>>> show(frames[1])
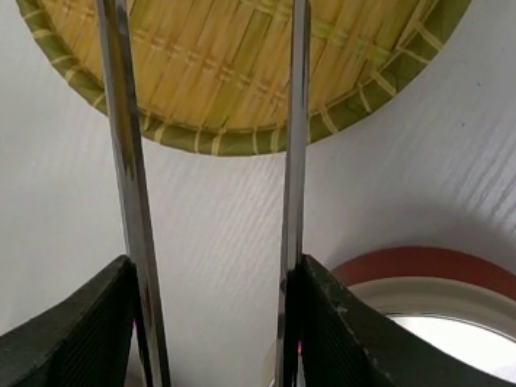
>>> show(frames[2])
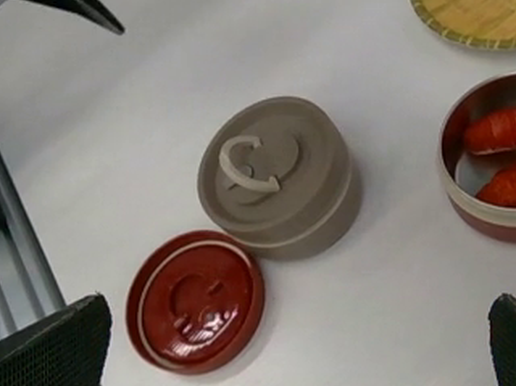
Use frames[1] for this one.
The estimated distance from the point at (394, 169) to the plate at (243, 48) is 72 millimetres.
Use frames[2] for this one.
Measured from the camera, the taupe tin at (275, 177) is 458 millimetres away.
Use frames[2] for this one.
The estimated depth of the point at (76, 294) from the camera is 567 millimetres.
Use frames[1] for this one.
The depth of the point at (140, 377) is 273 millimetres.
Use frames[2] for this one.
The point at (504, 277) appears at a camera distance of 419 millimetres.
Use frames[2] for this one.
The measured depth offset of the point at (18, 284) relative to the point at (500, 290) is 184 millimetres.
